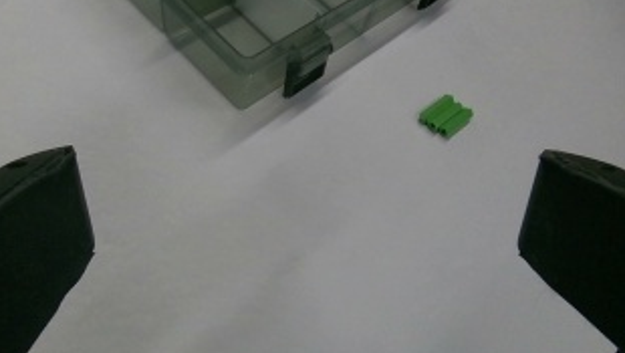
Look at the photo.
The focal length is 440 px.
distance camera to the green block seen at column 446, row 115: 24.8 cm
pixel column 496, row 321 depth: 20.2 cm
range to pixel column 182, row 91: 22.5 cm
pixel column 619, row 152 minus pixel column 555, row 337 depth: 6.5 cm
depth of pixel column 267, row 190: 20.8 cm
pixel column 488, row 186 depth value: 23.7 cm
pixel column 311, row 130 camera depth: 23.0 cm
